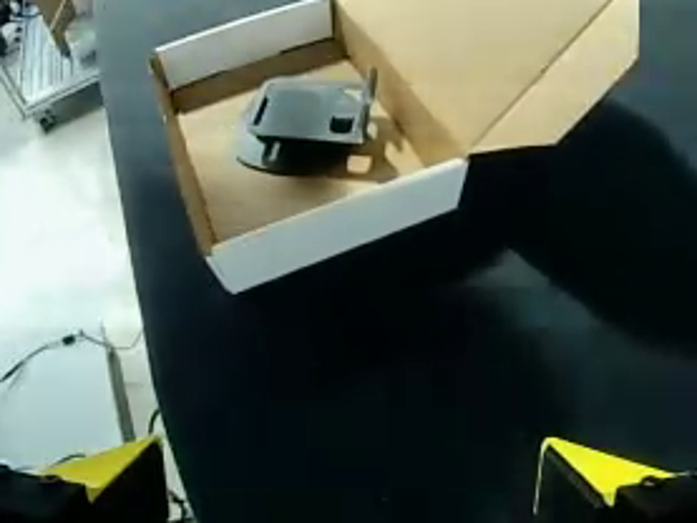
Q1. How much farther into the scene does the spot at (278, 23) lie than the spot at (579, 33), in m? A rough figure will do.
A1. 0.13 meters

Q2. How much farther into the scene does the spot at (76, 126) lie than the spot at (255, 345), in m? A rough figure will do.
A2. 1.23 meters

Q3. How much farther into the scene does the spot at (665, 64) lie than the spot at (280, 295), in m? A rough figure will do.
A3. 0.09 meters

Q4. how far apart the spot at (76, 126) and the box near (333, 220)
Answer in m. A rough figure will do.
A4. 1.56 meters

